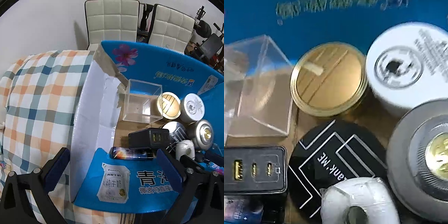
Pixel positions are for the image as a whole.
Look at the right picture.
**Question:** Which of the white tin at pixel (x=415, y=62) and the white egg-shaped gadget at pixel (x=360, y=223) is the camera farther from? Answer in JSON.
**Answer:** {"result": "white tin"}

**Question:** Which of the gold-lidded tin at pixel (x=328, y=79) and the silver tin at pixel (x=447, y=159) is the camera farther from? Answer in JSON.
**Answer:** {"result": "gold-lidded tin"}

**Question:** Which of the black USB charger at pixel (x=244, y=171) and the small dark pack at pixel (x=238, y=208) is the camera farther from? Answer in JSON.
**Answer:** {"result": "small dark pack"}

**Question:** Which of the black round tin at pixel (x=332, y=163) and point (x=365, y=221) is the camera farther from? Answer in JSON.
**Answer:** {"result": "black round tin at pixel (x=332, y=163)"}

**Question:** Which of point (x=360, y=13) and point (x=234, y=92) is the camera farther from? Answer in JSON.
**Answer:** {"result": "point (x=234, y=92)"}

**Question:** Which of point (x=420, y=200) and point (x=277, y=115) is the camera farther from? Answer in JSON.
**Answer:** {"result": "point (x=277, y=115)"}

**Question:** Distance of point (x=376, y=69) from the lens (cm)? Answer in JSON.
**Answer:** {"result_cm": 15.4}

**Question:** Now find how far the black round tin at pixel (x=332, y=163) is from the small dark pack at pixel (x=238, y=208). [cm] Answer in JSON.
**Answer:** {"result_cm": 9.2}

